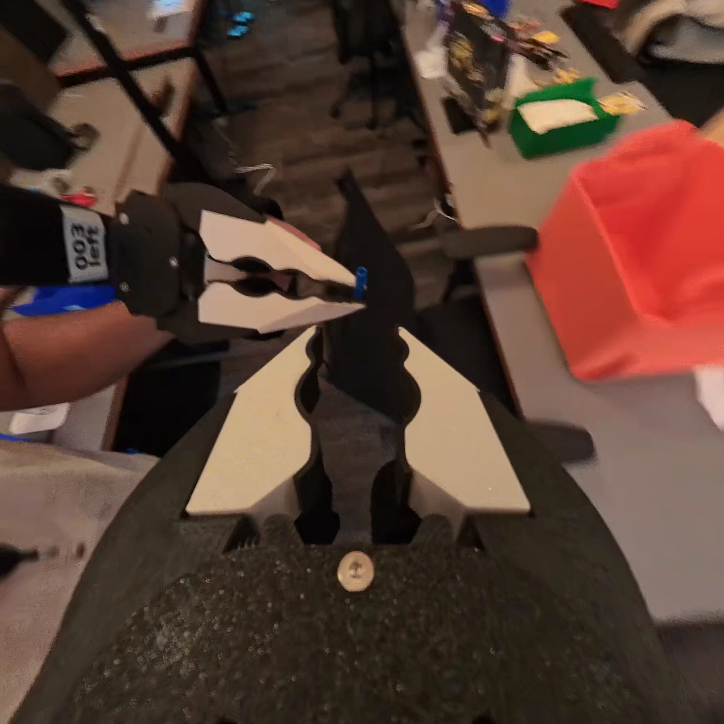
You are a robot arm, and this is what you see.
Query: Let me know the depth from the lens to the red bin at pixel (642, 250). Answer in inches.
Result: The red bin at pixel (642, 250) sits about 31.3 in away.
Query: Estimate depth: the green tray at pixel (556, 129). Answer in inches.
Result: Around 37.4 in.
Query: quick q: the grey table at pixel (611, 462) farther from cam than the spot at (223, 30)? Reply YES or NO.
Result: NO
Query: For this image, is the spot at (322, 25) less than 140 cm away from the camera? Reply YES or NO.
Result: NO
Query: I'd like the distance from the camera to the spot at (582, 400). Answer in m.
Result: 0.709 m.
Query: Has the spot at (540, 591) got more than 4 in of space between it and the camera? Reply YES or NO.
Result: NO
